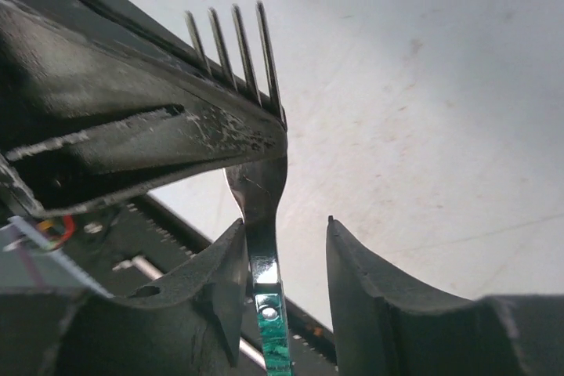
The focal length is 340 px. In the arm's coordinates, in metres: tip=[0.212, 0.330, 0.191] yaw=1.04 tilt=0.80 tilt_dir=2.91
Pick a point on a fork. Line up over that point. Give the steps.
Fork: pixel (264, 189)
Going straight down, the gripper lands at: (287, 226)
Gap right in the image ≈ -0.002 m
Gap up in the image ≈ 0.020 m
Image right, in the arm's axes = (cos(yaw), sin(yaw)) = (cos(1.04), sin(1.04)) = (0.506, 0.862)
Image up, in the arm's axes = (-sin(yaw), cos(yaw)) = (-0.862, 0.506)
Move = gap right × image right + gap up × image up = -0.002 × (0.506, 0.862) + 0.020 × (-0.862, 0.506) = (-0.018, 0.008) m
Goal = tip + move = (0.212, 0.330) + (-0.018, 0.008) = (0.194, 0.338) m
Length of the move = √((-0.018)² + 0.008²) = 0.01970 m
Lined up before the move (within 0.02 m)? 0.01970 < 0.02, so yes
